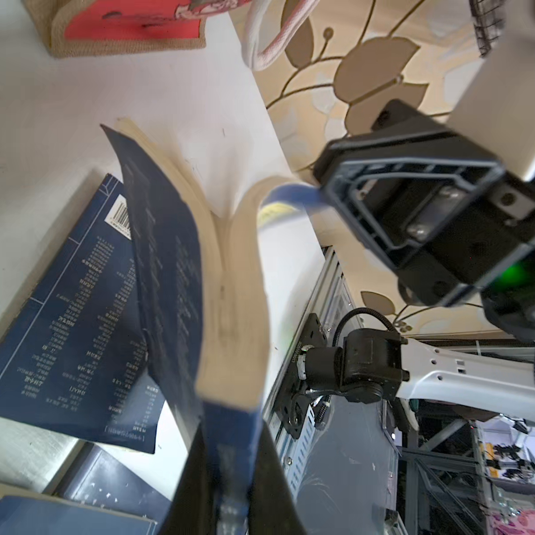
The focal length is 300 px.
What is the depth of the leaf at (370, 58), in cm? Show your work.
Physical size: about 7.2 cm
Edges: (363, 43), (384, 83)
Size in the image = sqrt((384 - 363)^2 + (83 - 43)^2) = 45 px
Depth = focal length * physical size / size in the image = 300 * 7.2 / 45 = 48.0 cm
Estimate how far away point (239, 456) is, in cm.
6.6
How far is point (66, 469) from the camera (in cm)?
21.2
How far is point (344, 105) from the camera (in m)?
0.555
